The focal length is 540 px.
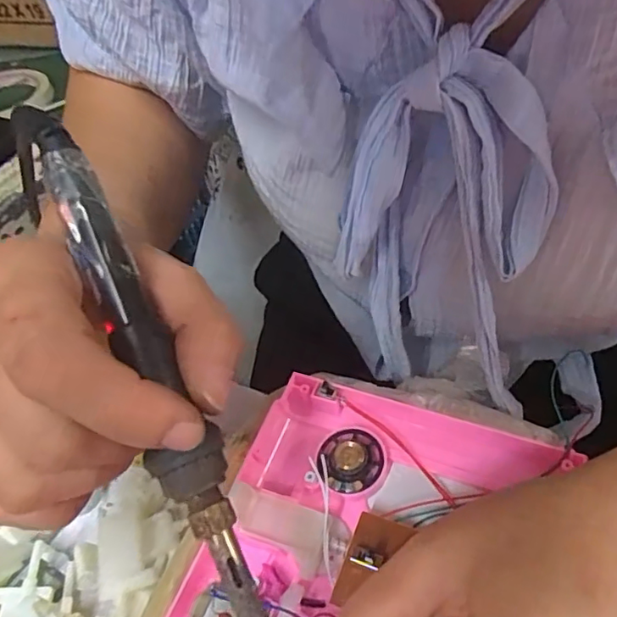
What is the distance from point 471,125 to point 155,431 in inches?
5.64

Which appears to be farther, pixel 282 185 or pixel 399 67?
pixel 282 185

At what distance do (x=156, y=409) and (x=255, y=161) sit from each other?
6.56 inches

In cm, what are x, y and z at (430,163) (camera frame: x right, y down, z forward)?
(5.1, -6.0, 22.4)

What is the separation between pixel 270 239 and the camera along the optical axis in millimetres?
614

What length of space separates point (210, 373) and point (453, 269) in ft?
0.422

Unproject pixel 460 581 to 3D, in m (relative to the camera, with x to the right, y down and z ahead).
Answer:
(0.041, 0.074, 0.141)

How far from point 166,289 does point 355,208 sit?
0.261 ft

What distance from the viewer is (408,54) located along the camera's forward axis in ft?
0.670

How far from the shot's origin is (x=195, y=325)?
0.570ft

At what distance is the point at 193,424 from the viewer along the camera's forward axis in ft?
0.499

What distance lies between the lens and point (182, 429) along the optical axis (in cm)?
15.1

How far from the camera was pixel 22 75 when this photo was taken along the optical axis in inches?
22.82

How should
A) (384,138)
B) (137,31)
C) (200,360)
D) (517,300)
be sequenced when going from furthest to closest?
(137,31) → (517,300) → (384,138) → (200,360)

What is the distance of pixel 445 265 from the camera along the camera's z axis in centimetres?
24.7

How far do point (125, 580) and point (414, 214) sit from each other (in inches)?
7.80

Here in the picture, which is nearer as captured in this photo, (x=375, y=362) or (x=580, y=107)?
(x=580, y=107)

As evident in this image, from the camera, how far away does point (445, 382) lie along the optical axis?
0.260m

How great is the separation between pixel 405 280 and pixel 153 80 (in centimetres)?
17.9

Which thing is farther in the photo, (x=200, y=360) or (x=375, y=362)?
(x=375, y=362)

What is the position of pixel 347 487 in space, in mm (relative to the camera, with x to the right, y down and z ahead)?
(17, 74, 221)

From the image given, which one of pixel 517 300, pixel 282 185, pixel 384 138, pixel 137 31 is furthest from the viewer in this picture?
pixel 137 31

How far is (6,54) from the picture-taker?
62.9 centimetres
